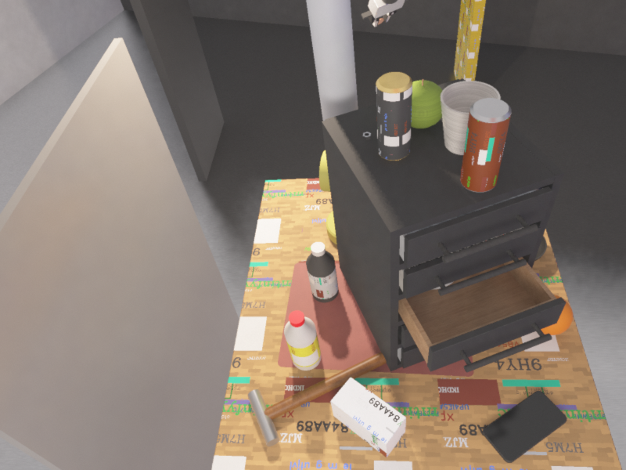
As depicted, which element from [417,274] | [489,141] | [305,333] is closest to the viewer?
[489,141]

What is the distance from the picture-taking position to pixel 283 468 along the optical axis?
0.945m

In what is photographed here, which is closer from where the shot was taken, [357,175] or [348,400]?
[357,175]

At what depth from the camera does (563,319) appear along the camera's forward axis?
1.008 metres

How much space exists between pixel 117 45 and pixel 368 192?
0.756 meters

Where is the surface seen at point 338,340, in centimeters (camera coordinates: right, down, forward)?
(5.6, 23.1, 110.9)

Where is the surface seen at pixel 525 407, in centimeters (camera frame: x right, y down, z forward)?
(40.3, 32.7, 95.9)

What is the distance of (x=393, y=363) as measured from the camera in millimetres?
1027

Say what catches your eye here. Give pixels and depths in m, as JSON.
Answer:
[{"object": "hammer", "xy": [305, 396], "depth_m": 1.007}, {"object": "can", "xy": [484, 144], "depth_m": 0.686}, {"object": "bottle", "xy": [302, 341], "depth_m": 0.987}]

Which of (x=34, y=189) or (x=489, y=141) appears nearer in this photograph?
(x=489, y=141)

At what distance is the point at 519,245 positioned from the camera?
2.767 feet

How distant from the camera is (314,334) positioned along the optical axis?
39.33 inches

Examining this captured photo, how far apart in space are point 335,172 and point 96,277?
544 millimetres

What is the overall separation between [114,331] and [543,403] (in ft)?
2.941

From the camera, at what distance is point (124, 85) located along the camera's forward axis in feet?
3.919

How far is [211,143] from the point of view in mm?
2876

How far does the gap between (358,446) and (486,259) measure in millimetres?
426

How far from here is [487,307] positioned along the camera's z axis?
0.909m
